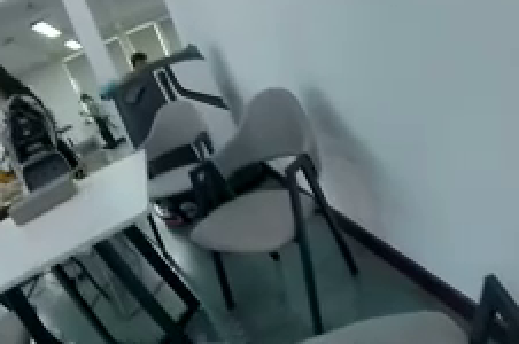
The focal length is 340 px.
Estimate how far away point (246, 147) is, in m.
1.40
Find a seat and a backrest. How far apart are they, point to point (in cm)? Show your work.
Seat: pixel (267, 219), depth ~ 117.1 cm
Backrest: pixel (272, 129), depth ~ 130.5 cm
Offset across the image ~ 32.7 cm
Depth offset = 130.5 - 117.1 = 13.4 cm
Distance = sqrt(offset across the image**2 + depth offset**2) = sqrt(32.7**2 + 13.4**2) = 35.3 cm
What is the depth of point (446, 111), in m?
0.77
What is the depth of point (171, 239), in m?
2.19
